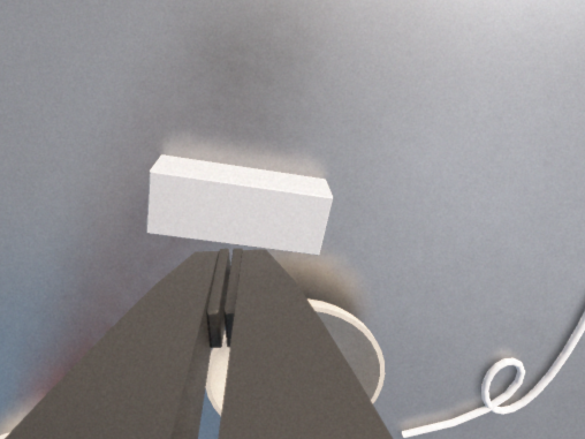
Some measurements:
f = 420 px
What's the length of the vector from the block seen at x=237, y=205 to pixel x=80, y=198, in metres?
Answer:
~0.094 metres
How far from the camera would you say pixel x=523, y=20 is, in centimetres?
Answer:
~20.7 centimetres
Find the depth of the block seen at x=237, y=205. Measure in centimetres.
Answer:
~20.8 centimetres
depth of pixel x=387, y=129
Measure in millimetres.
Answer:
~225 millimetres
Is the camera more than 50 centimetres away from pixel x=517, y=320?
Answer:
nope
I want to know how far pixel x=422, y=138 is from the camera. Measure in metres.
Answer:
~0.229 metres
